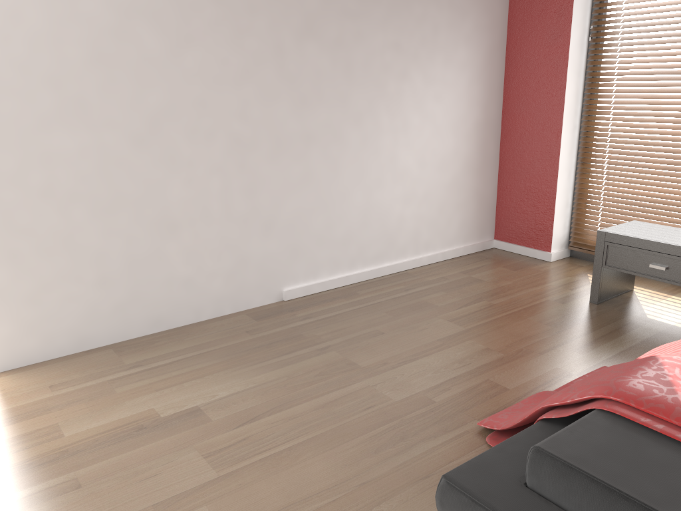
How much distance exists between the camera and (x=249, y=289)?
3.30 meters

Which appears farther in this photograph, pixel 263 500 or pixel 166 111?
pixel 166 111

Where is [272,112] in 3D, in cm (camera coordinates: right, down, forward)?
(-36, -77, 315)

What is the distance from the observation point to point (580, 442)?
153cm

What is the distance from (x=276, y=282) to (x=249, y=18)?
4.66ft

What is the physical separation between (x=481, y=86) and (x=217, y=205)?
83.5 inches

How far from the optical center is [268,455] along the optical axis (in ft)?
6.57

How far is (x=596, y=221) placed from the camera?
4010 millimetres

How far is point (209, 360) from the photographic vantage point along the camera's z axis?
2.70m

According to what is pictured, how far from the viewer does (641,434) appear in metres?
1.56

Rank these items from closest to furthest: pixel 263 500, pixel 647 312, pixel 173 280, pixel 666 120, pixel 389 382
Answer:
pixel 263 500 < pixel 389 382 < pixel 173 280 < pixel 647 312 < pixel 666 120

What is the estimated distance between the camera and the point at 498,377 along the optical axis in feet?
8.26

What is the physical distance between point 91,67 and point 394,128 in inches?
71.4

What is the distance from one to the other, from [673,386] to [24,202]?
2.53 metres

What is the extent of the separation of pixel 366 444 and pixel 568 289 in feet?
6.78

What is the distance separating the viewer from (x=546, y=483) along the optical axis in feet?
4.90

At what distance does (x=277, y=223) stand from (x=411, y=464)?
1.73 metres

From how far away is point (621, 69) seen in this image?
146 inches

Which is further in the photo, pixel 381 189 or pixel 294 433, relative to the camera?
pixel 381 189

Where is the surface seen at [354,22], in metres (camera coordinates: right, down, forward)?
(0.08, -1.32, 3.34)

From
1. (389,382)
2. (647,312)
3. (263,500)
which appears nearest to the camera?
(263,500)

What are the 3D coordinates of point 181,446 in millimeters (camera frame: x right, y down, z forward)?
(-554, 665, 2059)
